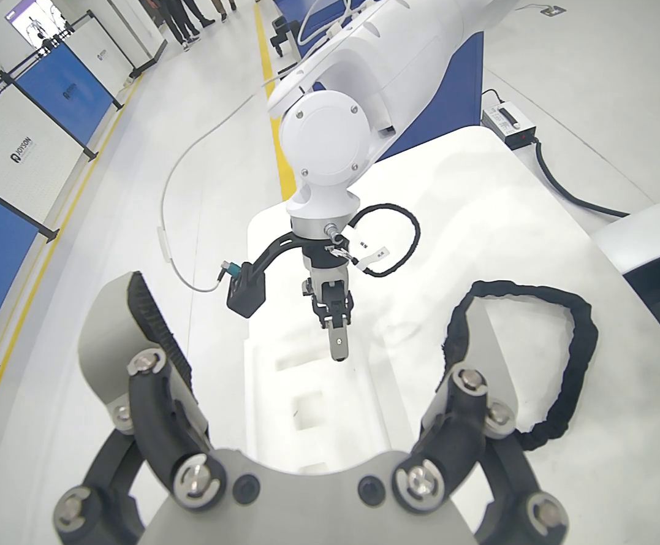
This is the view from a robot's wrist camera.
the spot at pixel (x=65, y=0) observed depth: 3.60 m
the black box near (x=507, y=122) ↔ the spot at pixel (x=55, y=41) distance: 5.15 m
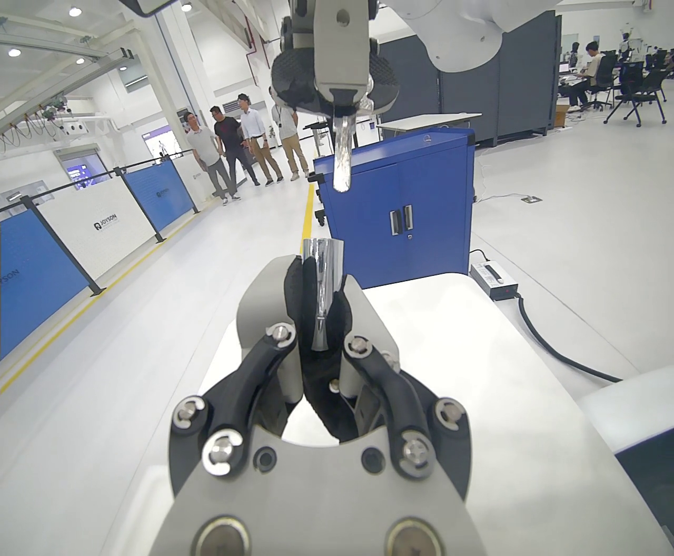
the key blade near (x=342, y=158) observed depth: 0.11 m
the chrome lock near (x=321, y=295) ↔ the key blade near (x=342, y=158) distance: 0.06 m
